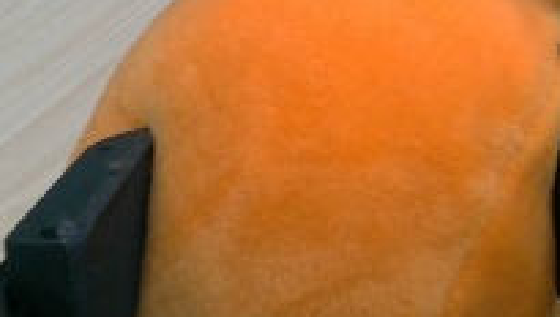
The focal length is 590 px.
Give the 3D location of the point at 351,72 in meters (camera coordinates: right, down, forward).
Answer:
(0.010, -0.013, 0.086)

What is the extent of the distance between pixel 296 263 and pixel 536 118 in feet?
0.136

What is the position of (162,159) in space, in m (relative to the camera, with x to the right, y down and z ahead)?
(-0.018, 0.000, 0.089)

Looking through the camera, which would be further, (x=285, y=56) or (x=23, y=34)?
(x=23, y=34)

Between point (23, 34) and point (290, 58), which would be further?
point (23, 34)

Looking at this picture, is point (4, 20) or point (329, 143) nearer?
point (329, 143)

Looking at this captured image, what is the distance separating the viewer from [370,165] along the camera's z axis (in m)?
0.081

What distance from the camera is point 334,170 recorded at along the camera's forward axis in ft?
0.267

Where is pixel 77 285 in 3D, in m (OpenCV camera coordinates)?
(-0.022, 0.013, 0.064)

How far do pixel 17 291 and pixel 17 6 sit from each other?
11.07 inches

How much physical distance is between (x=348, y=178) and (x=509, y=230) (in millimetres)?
23

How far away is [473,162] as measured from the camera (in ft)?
0.268

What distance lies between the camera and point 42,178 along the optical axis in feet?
0.745

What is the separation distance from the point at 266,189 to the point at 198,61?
2.5 centimetres

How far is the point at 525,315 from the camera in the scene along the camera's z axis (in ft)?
0.273

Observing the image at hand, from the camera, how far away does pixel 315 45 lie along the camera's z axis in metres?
0.088

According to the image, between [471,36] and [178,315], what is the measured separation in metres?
0.059

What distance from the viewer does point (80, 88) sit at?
26.0 centimetres

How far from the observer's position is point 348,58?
87 mm

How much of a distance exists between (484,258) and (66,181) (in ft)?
0.182

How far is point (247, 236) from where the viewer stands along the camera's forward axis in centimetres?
8.1
